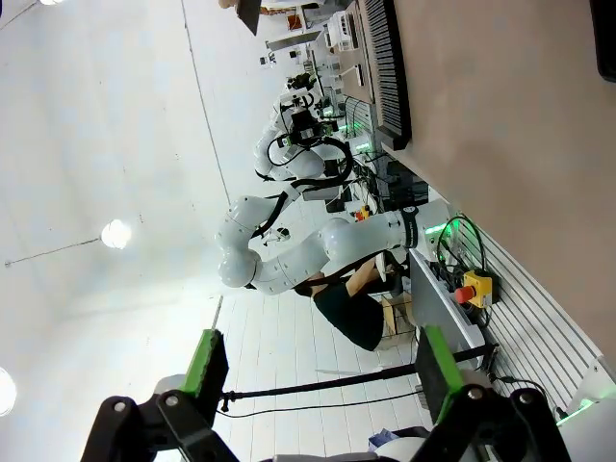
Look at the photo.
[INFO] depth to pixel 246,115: 5.123 m.
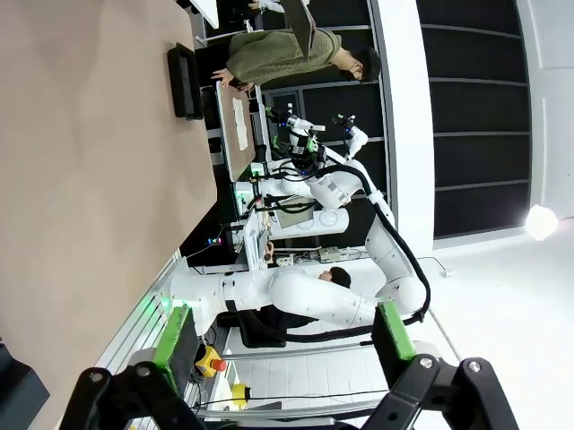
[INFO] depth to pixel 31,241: 0.245 m.
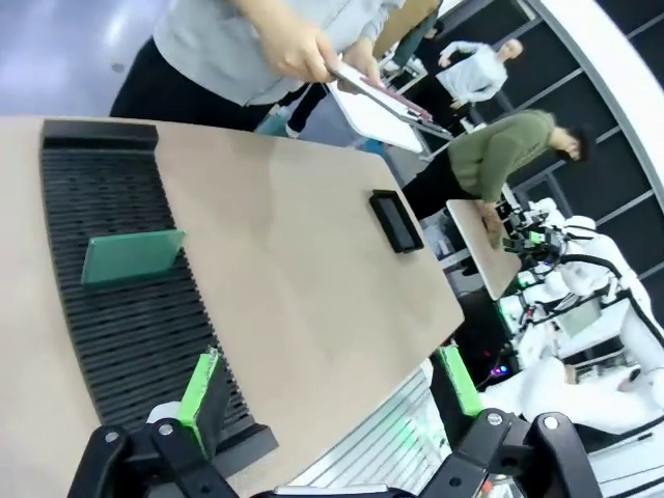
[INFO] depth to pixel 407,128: 1.642 m.
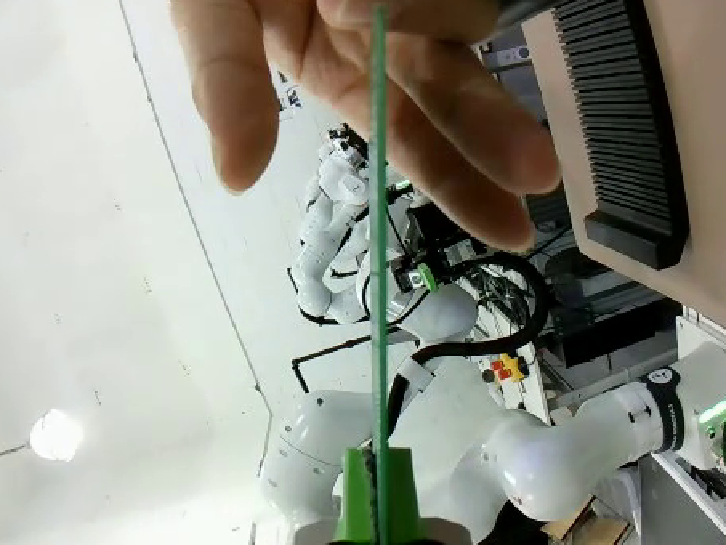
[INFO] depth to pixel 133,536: 4.296 m.
